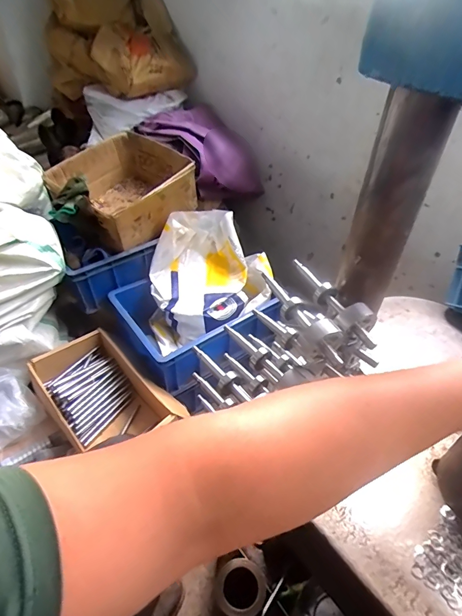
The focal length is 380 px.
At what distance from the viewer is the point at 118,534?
0.198 metres

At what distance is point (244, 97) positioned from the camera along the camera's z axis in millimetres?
1330

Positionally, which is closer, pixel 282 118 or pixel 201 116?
pixel 282 118

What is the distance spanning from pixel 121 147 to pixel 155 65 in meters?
0.366

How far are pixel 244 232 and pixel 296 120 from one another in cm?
45.0

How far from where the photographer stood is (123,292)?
3.336 ft

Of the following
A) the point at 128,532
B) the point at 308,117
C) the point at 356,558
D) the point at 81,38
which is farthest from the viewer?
the point at 81,38

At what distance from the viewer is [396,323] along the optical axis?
681 mm

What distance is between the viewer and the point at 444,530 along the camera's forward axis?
17.70 inches

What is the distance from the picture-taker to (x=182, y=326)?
0.981 metres

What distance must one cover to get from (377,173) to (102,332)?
2.684ft

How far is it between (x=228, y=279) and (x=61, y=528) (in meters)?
0.885

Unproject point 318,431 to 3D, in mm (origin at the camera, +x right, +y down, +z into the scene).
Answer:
(57, 81, 247)

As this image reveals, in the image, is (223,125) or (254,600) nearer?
(254,600)

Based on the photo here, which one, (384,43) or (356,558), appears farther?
(356,558)

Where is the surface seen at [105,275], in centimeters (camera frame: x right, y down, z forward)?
(-32.1, -8.3, 96.6)

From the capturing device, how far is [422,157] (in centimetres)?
35.0

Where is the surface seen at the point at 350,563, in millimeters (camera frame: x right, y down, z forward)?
(136, 291, 429)

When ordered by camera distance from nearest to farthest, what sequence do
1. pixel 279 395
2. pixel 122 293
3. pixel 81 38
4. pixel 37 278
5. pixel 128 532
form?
pixel 128 532 < pixel 279 395 < pixel 37 278 < pixel 122 293 < pixel 81 38

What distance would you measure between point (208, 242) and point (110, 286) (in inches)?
11.82

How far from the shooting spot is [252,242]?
147.7cm

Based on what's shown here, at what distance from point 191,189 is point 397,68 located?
0.788 metres

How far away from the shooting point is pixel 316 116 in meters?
1.099
